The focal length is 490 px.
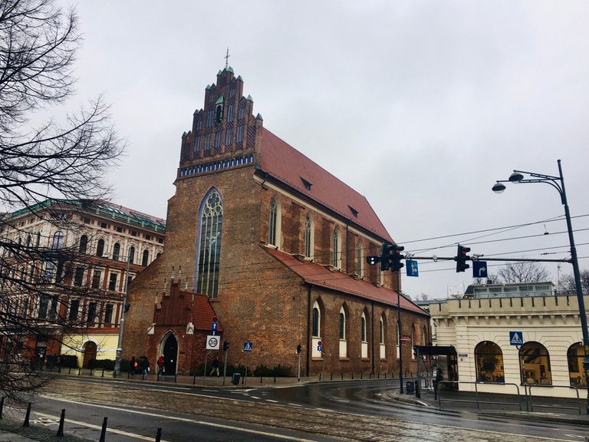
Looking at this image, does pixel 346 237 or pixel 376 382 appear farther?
pixel 346 237

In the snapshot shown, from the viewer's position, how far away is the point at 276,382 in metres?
29.6

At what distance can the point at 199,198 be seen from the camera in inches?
1608

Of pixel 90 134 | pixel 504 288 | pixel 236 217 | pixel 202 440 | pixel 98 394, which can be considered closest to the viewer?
pixel 90 134

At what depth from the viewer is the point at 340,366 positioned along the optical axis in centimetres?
3878

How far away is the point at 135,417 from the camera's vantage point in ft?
45.9

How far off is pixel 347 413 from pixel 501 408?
7.54 meters

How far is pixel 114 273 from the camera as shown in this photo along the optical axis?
5472cm

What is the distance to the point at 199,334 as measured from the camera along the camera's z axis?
34438 millimetres

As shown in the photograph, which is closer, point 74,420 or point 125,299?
point 74,420

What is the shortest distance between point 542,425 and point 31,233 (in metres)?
15.2

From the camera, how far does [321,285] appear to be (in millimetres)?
36750

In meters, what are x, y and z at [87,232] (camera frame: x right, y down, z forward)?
(-3.89, 0.22, 9.22)

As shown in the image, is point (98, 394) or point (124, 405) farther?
point (98, 394)

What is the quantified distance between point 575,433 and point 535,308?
40.0 feet

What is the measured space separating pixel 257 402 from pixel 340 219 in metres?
32.6

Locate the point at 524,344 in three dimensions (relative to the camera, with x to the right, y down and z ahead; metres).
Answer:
(11.78, 6.35, 25.20)

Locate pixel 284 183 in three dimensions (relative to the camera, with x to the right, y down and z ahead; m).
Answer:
(-0.79, -3.08, 40.72)

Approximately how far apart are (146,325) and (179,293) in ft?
20.1

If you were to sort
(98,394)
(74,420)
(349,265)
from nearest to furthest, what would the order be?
1. (74,420)
2. (98,394)
3. (349,265)

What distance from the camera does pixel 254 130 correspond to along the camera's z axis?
39562 mm

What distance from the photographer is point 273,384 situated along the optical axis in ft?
92.8

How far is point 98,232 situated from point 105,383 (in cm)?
1940
